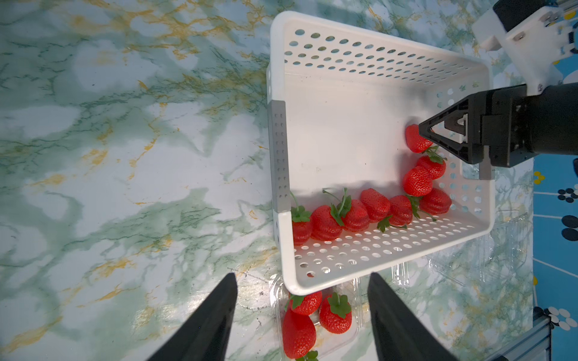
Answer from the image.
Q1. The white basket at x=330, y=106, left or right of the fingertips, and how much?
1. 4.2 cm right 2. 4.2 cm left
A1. 1

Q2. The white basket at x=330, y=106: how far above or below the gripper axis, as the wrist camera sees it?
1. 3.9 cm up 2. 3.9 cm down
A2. 1

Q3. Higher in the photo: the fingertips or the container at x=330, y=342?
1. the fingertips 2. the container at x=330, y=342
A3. 1

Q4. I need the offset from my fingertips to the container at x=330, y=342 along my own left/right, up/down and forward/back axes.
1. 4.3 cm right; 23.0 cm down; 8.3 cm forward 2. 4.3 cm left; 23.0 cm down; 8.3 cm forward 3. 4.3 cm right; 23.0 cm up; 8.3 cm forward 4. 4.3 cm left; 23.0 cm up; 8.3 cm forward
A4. 1

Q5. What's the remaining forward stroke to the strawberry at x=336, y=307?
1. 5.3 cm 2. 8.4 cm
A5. 2

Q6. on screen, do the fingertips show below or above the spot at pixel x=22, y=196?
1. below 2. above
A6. 1

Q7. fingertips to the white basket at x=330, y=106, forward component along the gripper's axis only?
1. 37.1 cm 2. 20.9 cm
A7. 2

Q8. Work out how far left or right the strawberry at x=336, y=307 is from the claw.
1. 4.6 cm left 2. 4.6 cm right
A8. 2

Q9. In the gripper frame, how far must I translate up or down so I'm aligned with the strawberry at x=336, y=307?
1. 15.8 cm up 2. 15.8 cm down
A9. 2

